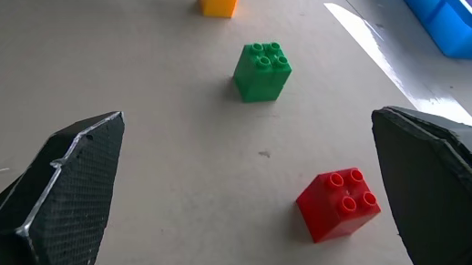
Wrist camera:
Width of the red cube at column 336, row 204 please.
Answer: About 0.046m.
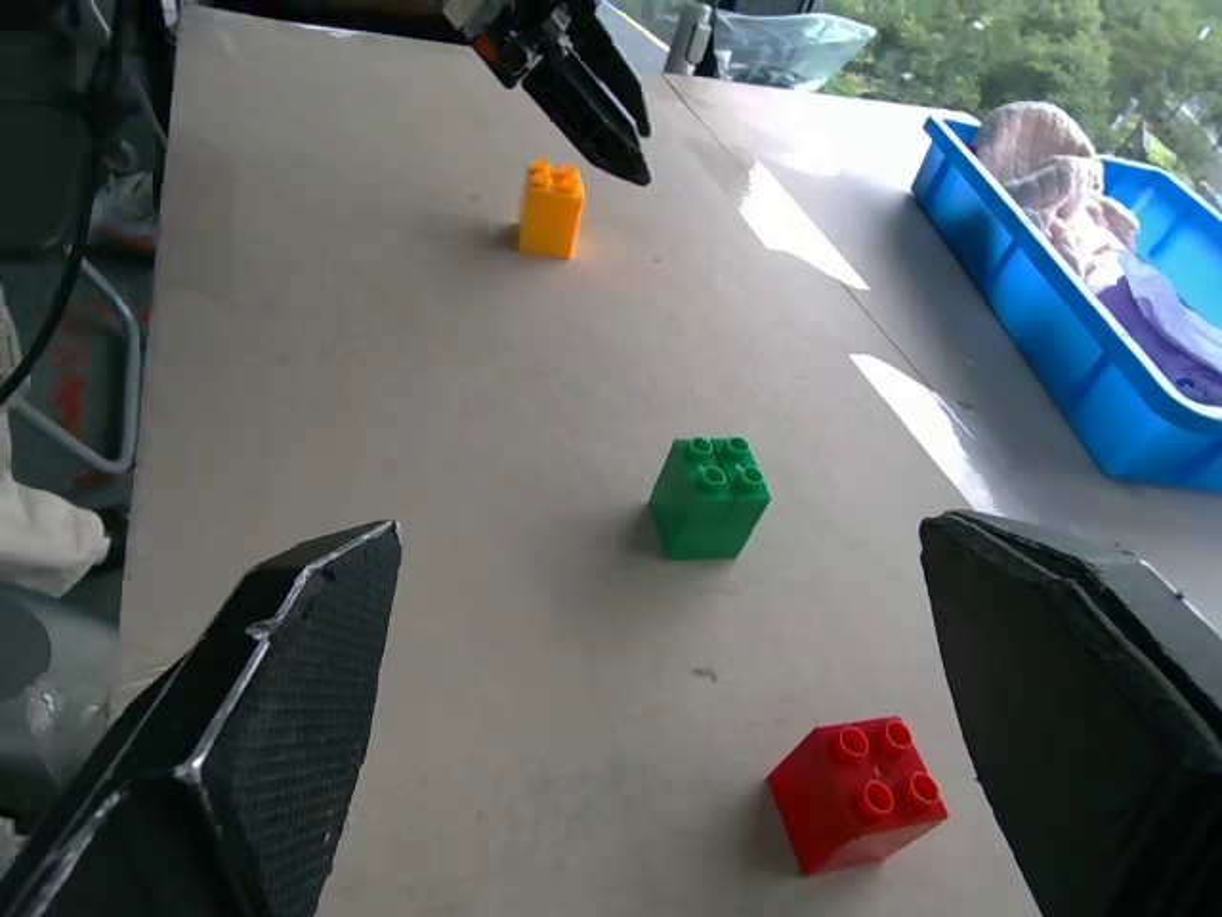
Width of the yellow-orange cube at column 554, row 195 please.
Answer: About 0.030m.
